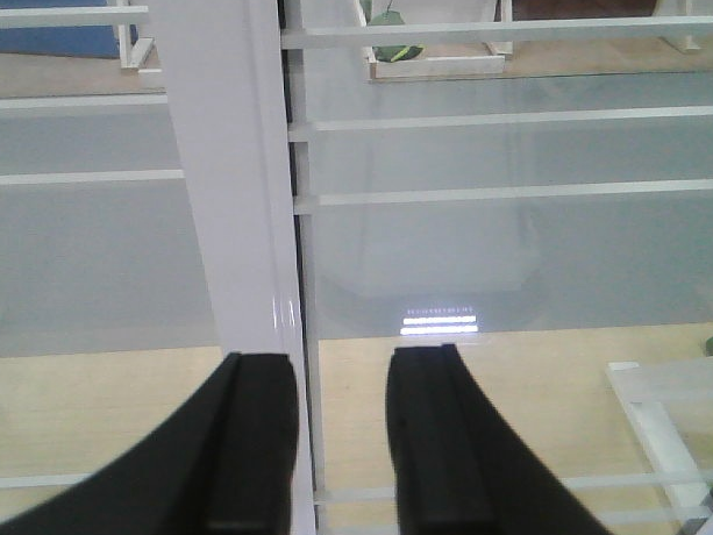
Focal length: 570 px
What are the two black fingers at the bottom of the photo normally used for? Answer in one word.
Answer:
Gripping
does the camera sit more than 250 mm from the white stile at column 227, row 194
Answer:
Yes
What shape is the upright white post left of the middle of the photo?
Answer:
It is a tall, straight, narrow rectangle.
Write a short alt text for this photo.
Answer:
Black gripper fingers facing a white frame with clear panels
